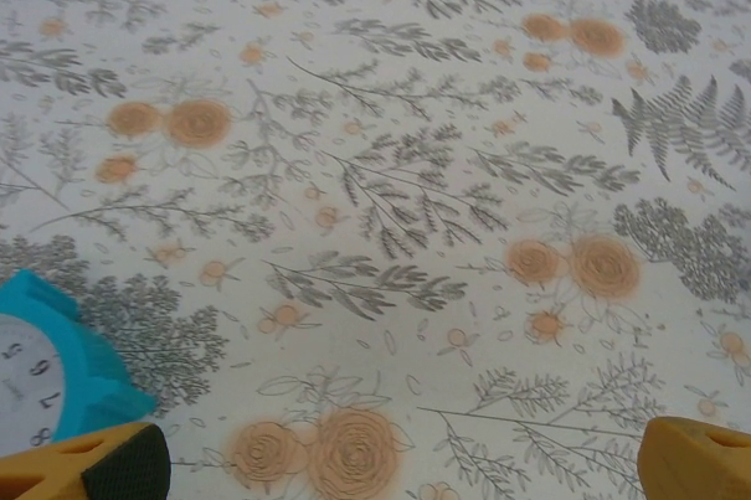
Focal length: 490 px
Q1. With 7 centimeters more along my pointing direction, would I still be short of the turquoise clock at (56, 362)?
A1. yes

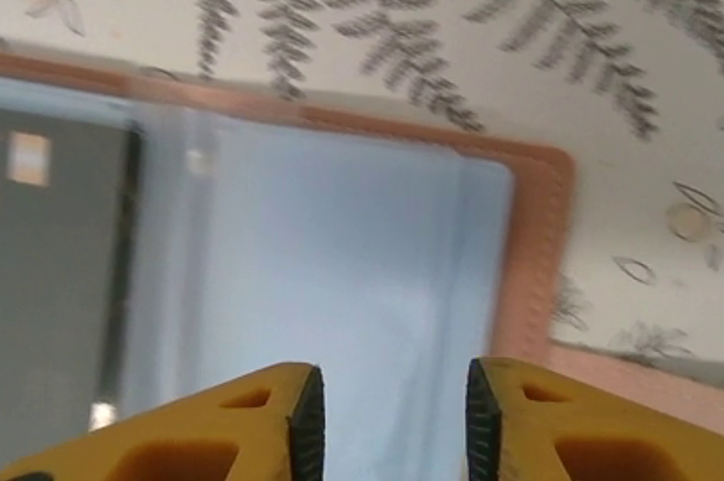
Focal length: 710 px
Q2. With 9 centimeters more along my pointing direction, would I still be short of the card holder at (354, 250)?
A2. no

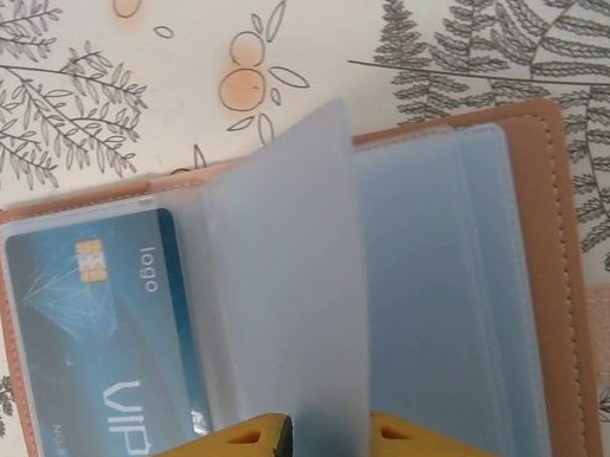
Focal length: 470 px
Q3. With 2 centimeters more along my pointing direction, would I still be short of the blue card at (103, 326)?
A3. yes

